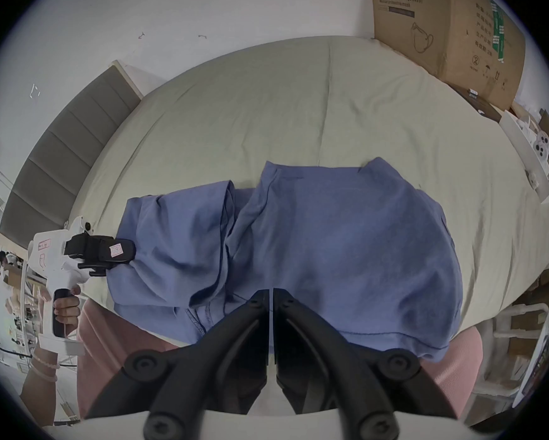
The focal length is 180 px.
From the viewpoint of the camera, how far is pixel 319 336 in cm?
6.1

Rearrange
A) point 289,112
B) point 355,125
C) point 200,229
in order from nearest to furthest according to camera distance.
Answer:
1. point 200,229
2. point 355,125
3. point 289,112

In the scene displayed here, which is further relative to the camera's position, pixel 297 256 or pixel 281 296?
pixel 297 256

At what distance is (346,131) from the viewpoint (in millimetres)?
231

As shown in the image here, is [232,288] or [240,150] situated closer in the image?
[232,288]

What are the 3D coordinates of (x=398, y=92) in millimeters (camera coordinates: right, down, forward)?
(266, -268, 255)

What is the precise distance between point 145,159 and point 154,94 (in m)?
0.76

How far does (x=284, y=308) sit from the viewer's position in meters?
0.08

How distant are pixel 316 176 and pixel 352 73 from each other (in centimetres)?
35.5

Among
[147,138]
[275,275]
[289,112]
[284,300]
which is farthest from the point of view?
[147,138]

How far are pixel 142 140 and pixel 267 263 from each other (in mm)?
522

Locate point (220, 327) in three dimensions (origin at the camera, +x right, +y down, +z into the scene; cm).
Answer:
(-2.3, 4.6, 6.6)

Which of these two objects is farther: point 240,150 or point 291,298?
point 240,150

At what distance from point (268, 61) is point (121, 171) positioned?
0.57 meters

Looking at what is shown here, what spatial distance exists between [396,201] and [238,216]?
0.17 meters

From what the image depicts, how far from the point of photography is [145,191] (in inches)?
11.19

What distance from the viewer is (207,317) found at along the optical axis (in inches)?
6.15

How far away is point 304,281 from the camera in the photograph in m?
0.15

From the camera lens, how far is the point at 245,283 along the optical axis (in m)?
0.17

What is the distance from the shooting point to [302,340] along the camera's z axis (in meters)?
0.07

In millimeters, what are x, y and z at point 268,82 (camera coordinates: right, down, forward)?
(-11, -331, 350)

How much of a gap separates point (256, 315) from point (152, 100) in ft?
3.38

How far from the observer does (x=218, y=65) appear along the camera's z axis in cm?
56.7
